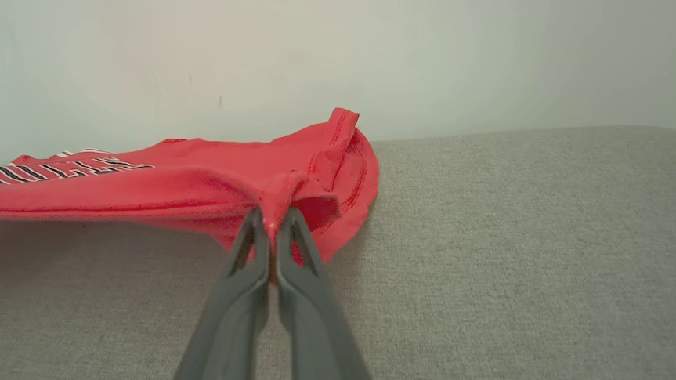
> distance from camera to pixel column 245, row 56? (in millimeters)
Close to 484 millimeters.
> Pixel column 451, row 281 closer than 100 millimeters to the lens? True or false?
false
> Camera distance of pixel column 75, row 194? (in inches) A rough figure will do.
The camera is 7 inches from pixel column 75, row 194.
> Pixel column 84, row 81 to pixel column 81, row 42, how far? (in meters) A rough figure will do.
I get 0.05 meters.
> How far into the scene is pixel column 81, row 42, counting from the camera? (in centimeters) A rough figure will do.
Estimated at 48 centimeters.
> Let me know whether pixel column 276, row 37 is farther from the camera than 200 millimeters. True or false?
true
